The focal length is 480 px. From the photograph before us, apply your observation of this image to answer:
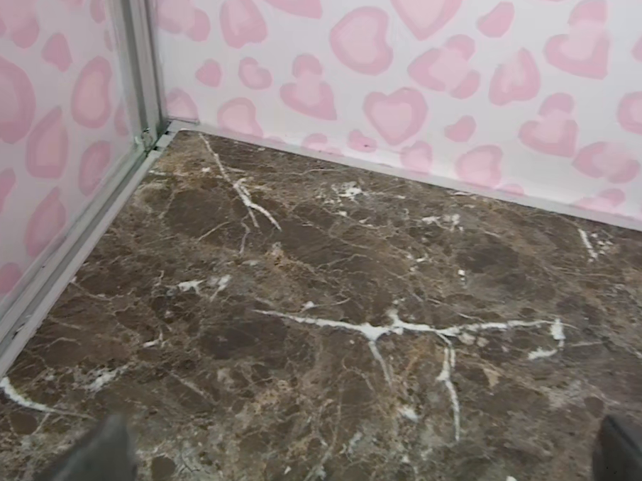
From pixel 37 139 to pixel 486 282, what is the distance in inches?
16.99

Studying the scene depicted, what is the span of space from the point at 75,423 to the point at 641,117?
22.64 inches

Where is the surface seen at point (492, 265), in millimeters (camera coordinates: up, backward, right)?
(-22, -474, 173)

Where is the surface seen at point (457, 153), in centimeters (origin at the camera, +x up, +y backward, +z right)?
(9.9, -55.3, 16.4)

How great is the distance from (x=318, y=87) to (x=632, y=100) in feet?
1.11

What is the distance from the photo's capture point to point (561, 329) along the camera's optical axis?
0.43m

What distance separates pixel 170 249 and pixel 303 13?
0.26 meters

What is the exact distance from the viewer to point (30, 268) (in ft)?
1.56

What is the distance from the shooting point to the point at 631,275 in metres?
0.48

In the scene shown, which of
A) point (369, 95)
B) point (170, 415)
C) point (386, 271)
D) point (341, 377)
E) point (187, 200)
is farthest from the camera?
point (369, 95)

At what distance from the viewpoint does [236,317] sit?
0.42 metres

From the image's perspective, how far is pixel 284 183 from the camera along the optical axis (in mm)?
522

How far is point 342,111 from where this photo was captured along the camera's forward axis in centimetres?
54.6

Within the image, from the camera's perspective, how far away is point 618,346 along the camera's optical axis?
42.8cm

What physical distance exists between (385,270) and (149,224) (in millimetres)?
227

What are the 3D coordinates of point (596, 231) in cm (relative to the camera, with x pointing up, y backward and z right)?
(1.0, -51.9, 31.2)

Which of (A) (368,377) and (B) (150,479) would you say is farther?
(A) (368,377)

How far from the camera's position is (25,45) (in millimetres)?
396

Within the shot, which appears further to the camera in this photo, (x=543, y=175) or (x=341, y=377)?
(x=543, y=175)

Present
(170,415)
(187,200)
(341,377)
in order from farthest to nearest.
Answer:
(187,200) → (341,377) → (170,415)

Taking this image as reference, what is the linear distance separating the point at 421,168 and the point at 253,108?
21.5cm

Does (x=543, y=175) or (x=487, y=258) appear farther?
(x=543, y=175)

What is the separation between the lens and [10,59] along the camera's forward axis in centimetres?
38.5
